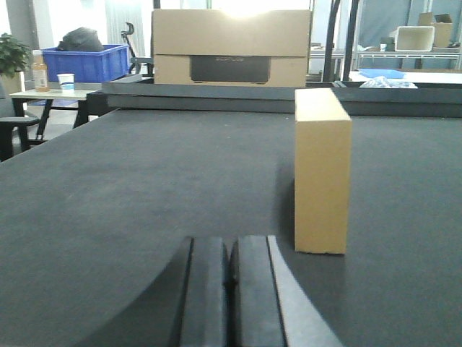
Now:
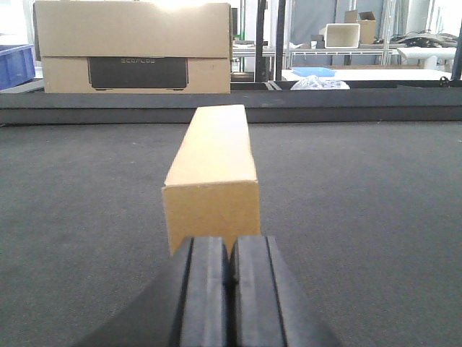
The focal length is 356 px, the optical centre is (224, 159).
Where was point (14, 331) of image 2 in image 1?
[183, 219]
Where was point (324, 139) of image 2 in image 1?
[390, 129]
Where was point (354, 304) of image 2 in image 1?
[406, 226]
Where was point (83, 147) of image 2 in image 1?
[187, 126]
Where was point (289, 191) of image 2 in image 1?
[358, 163]
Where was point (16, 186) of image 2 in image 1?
[150, 148]
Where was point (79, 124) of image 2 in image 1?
[178, 110]
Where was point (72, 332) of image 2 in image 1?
[218, 221]
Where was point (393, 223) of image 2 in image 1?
[444, 187]
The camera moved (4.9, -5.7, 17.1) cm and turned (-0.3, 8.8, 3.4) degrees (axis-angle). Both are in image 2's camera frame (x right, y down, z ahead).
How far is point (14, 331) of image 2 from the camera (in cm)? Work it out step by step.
In image 1: (183, 219)
Lens distortion: small
Corrected for the turn = (183, 219) rotated by (0.3, -8.8, -3.4) degrees = (130, 223)
Shift in x = 130 - 14 = 116 px
Pixels from centre = 130 - 224 = -94 px
Depth = (focal length × move right - pixels from centre × move ahead) / shift = (356 × 4.9 - (-94) × 17.1) / 116 = (1744.4 - (-1607.4)) / 116 = 3351.8 / 116 = 28.9 cm
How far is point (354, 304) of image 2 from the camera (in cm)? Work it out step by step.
In image 1: (406, 226)
Lens distortion: small
Corrected for the turn = (406, 226) rotated by (0.3, -8.8, -3.4) degrees = (345, 211)
Shift in y = 211 - 304 = -93 px
Pixels from centre = 211 - 159 = 52 px
Depth = (focal length × move down - pixels from centre × move ahead) / shift = (356 × (-5.7) - 52 × 17.1) / (-93) = (-2029.2 - 889.2) / (-93) = -2918.4 / (-93) = 31.4 cm
